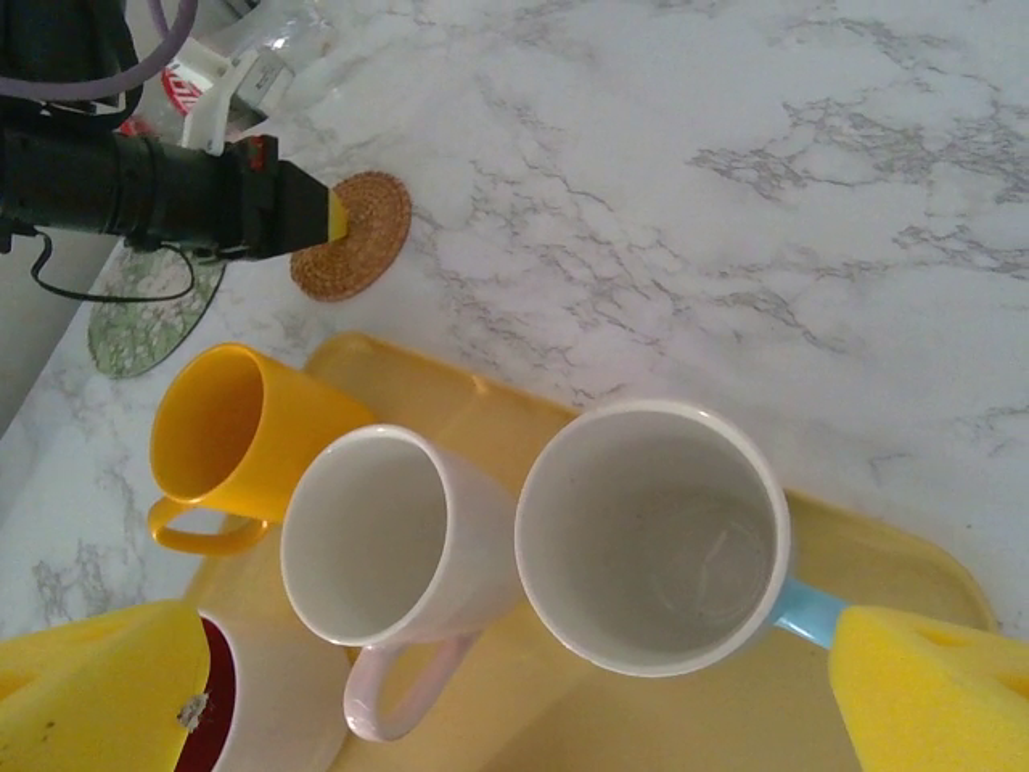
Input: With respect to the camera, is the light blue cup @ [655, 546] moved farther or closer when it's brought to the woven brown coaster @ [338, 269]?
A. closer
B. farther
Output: B. farther
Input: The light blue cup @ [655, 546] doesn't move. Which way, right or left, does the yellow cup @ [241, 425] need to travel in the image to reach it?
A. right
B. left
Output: A. right
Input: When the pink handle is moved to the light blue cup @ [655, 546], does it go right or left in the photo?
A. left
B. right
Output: B. right
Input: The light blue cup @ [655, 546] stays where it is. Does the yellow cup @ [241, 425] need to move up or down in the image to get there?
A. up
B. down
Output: B. down
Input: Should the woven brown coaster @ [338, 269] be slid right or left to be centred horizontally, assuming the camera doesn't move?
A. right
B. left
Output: A. right
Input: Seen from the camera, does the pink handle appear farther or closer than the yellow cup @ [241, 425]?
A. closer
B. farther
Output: A. closer
